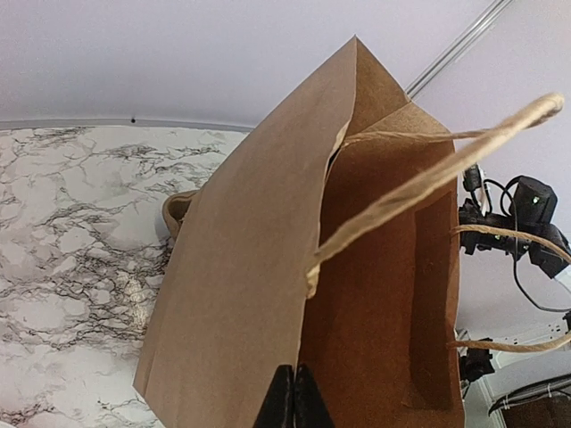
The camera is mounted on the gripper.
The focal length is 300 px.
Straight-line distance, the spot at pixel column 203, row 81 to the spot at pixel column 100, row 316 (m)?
Approx. 0.487 m.
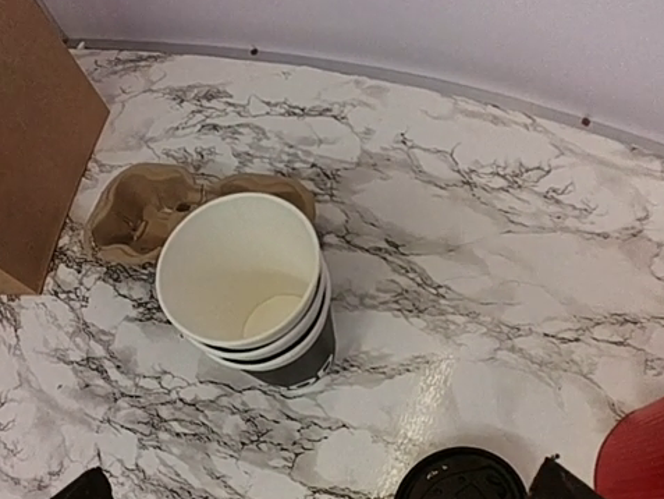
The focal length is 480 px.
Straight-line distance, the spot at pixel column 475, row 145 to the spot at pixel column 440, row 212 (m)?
Approx. 0.086 m.
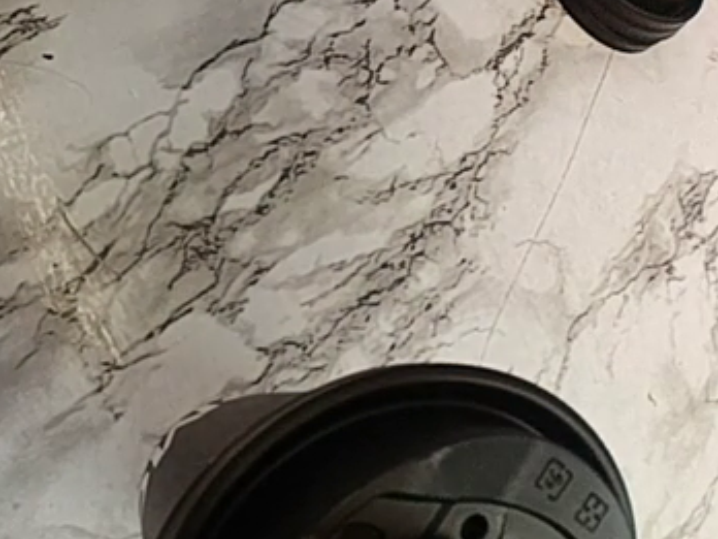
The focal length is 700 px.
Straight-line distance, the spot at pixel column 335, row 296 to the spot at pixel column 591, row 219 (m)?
Approx. 0.120 m.
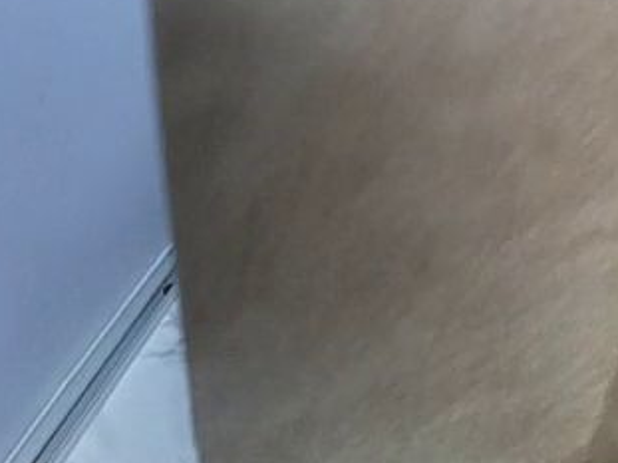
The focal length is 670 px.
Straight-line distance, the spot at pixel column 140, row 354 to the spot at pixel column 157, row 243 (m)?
Approx. 0.139 m.
